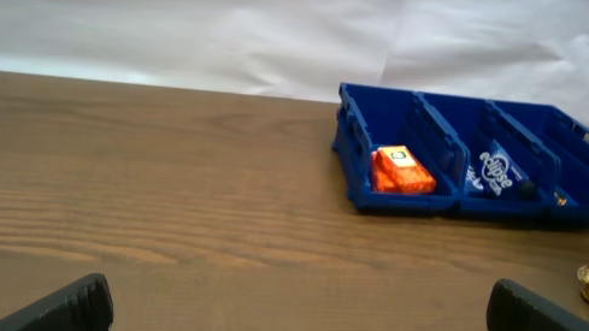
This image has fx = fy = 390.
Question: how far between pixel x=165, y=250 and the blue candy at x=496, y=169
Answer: Around 0.346 metres.

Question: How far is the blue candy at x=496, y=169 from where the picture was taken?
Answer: About 0.421 metres from the camera.

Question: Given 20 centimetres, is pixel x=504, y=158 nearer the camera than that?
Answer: no

